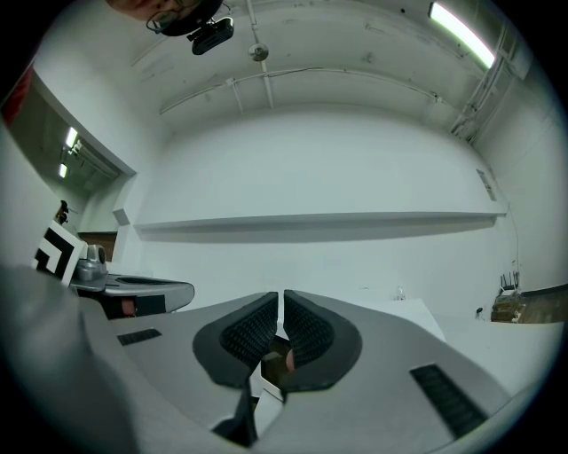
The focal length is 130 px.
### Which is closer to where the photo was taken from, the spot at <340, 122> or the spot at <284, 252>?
The spot at <284, 252> is the nearer one.

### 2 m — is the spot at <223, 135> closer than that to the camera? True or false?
True

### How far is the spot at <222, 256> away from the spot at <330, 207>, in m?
Roughly 0.879 m in a straight line.

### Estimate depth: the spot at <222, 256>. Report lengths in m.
About 0.983 m.

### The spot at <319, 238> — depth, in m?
Estimated at 0.947 m.

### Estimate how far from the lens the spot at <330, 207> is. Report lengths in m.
Looks like 0.856 m.

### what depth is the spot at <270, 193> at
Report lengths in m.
I'd estimate 0.944 m.

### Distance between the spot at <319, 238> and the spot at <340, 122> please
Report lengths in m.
1.275 m

